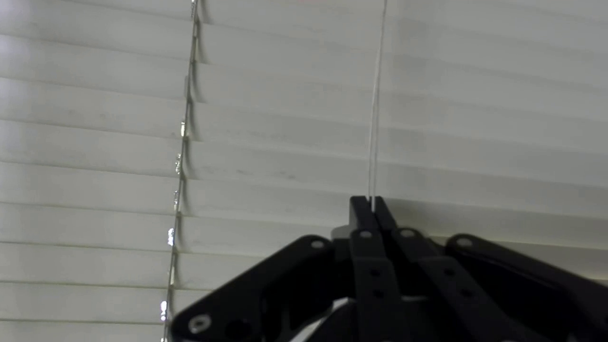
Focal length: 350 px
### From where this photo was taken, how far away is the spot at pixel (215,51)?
17.4 cm.

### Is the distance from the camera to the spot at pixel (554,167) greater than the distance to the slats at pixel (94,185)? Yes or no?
Yes.

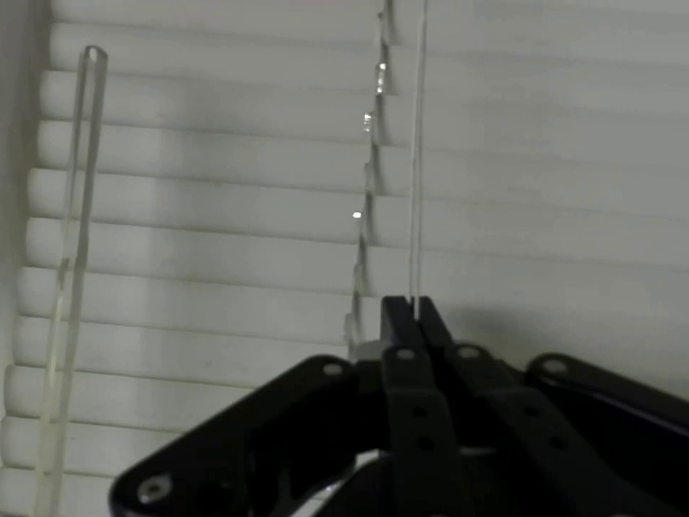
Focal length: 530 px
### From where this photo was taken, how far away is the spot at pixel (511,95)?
20.4 cm.

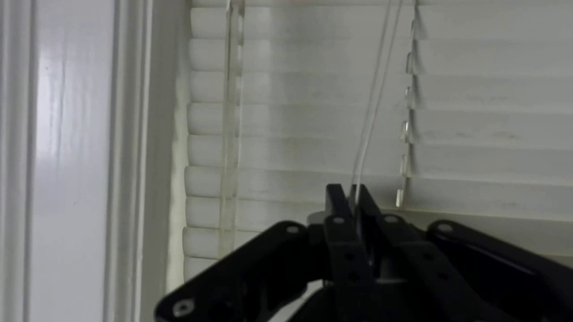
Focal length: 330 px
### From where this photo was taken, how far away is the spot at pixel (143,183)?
18.8 cm.

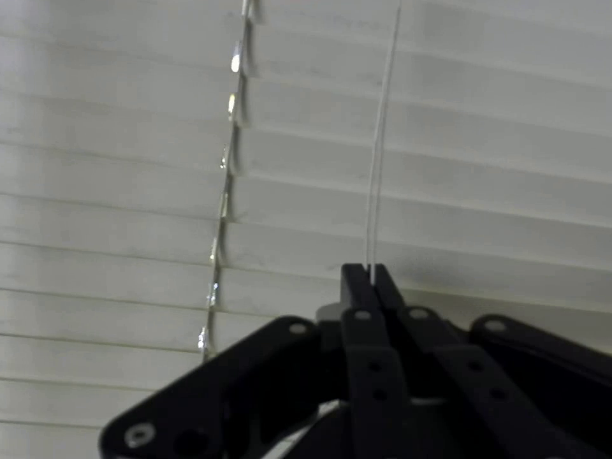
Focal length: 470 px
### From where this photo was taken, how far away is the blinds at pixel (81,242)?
17.9 cm.

